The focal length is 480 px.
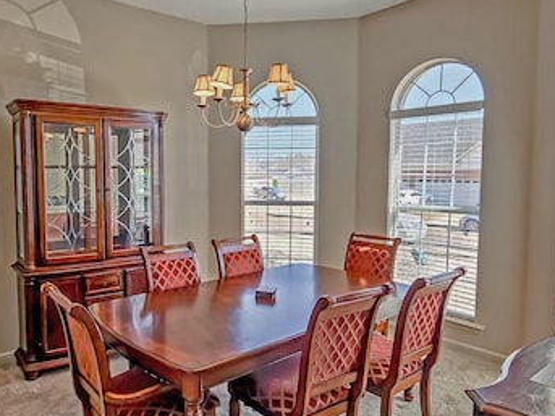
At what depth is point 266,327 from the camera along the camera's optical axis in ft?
7.64

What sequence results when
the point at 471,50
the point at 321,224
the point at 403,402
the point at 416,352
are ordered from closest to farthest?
the point at 416,352 → the point at 403,402 → the point at 471,50 → the point at 321,224

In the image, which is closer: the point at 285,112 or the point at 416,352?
the point at 416,352

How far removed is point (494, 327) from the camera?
13.3 ft

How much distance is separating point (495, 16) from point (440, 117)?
840mm

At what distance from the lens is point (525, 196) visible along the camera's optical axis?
380cm

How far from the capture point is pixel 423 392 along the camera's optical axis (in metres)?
2.90

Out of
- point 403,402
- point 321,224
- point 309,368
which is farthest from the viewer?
point 321,224

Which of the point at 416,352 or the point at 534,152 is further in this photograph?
the point at 534,152

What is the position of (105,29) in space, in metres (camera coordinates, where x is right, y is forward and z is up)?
(-1.48, 3.99, 1.54)

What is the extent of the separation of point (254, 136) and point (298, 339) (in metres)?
3.02

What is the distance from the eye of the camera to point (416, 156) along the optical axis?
176 inches

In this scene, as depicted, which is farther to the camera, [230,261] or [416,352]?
[230,261]

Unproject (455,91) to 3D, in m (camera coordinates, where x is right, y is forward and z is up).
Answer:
(1.44, 4.21, 0.96)

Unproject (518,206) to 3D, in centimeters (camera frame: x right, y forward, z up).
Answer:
(174, 384, 2)

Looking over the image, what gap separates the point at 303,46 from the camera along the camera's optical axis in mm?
4731

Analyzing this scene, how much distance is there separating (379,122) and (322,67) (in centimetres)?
76

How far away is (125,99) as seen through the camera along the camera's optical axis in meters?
4.16

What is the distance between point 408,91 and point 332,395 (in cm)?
304

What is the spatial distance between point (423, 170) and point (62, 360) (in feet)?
11.0

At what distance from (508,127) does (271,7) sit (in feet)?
7.12

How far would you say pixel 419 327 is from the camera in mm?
2655

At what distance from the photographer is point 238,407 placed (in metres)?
2.59
